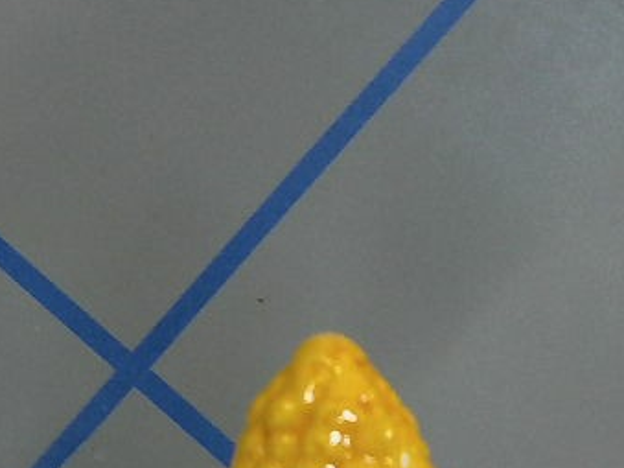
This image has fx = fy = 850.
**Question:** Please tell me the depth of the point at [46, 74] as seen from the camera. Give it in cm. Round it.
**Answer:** Roughly 35 cm.

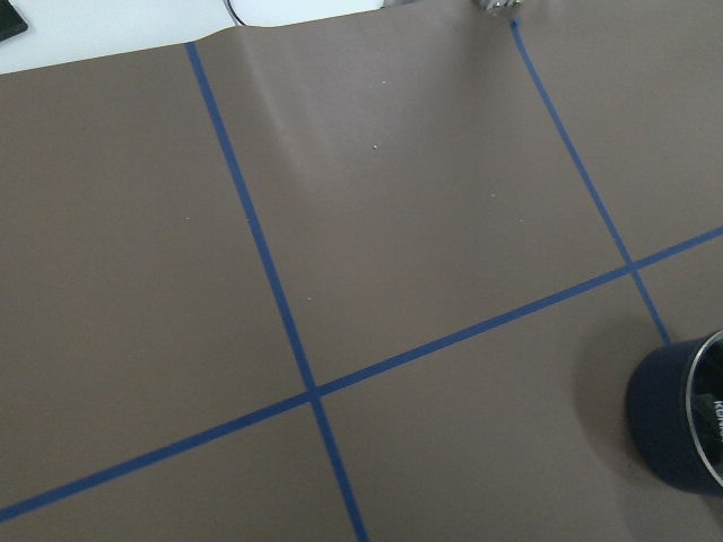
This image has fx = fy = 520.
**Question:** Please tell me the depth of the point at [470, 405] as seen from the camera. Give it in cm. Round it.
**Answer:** Roughly 53 cm.

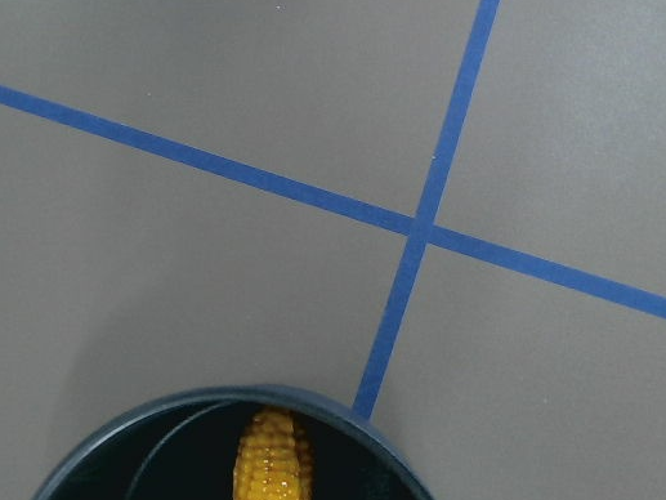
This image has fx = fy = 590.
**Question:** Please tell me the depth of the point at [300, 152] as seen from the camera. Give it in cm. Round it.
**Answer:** Roughly 32 cm.

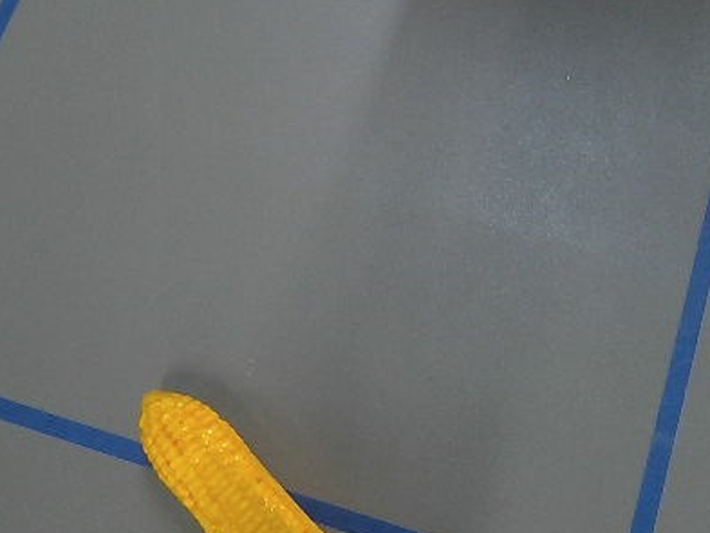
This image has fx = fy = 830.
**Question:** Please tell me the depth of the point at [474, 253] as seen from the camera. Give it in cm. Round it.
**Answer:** Roughly 41 cm.

